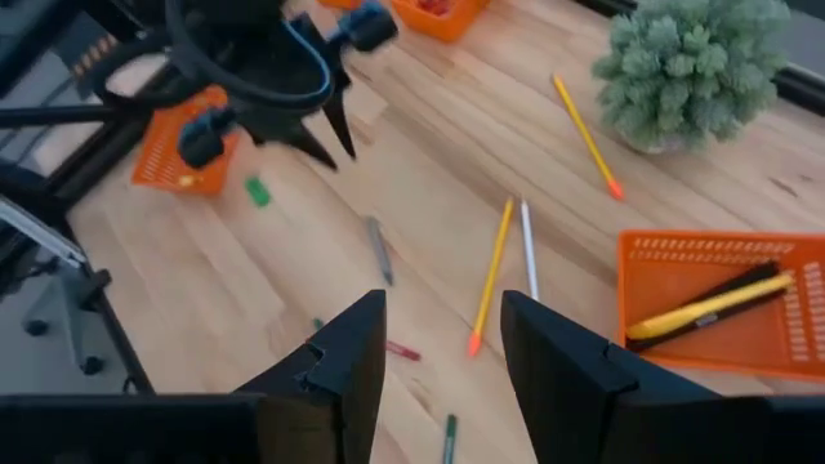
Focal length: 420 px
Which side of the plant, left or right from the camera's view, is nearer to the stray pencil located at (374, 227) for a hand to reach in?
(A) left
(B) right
(A)

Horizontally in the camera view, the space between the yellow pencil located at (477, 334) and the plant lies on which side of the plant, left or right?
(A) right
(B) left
(B)

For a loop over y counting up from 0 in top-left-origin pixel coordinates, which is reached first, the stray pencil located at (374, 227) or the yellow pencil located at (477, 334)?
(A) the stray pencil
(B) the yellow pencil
(A)

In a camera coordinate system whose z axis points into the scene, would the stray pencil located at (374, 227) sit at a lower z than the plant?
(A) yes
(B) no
(B)

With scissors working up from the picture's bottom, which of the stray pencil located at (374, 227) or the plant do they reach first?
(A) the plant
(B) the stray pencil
(B)

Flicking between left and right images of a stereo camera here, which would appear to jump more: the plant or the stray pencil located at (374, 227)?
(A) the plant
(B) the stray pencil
(A)

